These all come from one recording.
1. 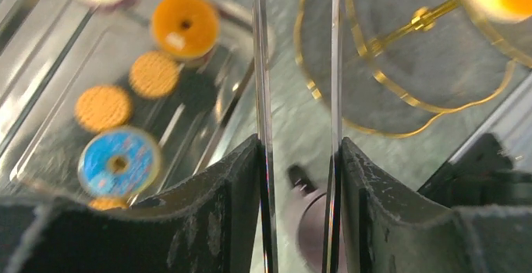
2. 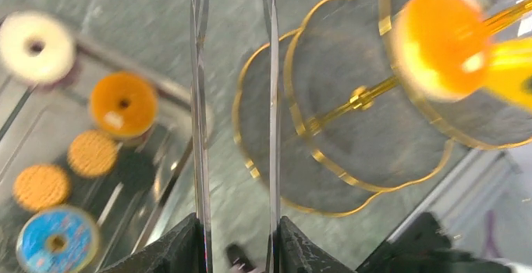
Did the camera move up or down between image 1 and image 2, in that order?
Up
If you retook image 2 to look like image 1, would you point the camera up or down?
Down
